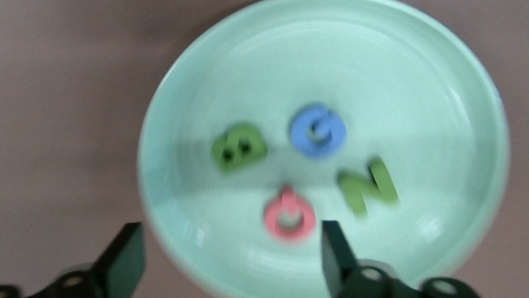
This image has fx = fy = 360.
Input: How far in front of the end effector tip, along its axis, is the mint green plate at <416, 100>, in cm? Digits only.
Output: 4.0
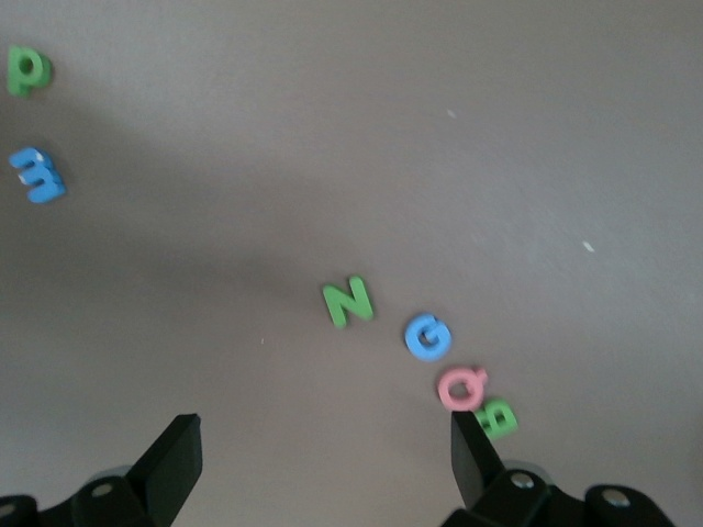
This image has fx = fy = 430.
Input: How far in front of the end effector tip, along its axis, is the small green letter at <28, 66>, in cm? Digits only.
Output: 16.1
